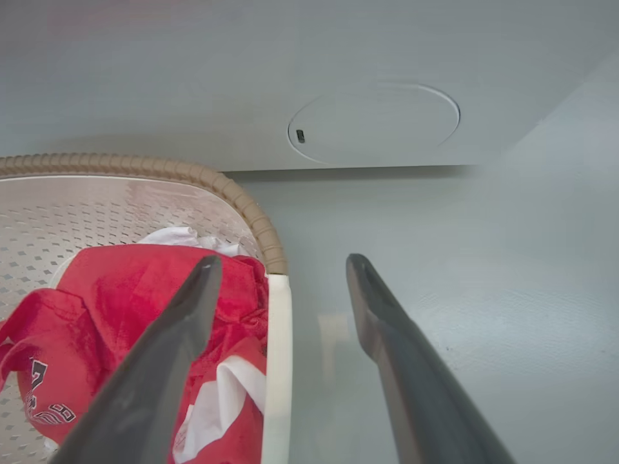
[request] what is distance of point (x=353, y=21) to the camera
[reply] 16.0 cm.
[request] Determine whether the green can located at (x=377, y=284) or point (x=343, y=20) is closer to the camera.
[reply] Not in the image.
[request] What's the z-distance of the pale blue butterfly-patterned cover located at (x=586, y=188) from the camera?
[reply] No pale blue butterfly-patterned cover visible.
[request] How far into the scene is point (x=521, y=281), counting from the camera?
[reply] 25.9 cm.
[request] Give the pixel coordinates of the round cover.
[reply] (x=374, y=122)
